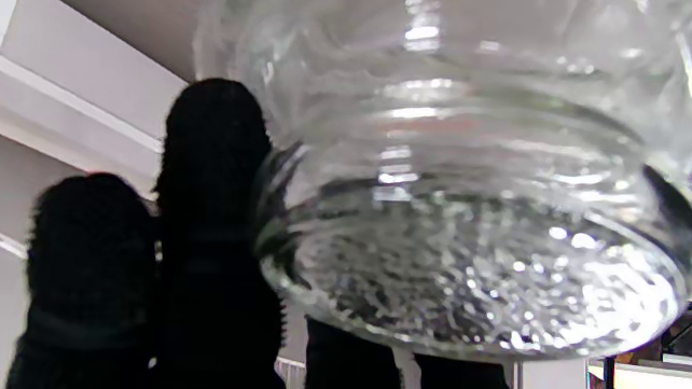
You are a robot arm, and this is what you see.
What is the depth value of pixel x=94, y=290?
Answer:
6.8 cm
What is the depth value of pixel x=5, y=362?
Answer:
30.7 cm
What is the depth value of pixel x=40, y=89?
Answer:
34.3 cm
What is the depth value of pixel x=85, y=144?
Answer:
36.8 cm
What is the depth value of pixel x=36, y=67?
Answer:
34.4 cm
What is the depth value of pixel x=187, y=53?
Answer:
39.7 cm
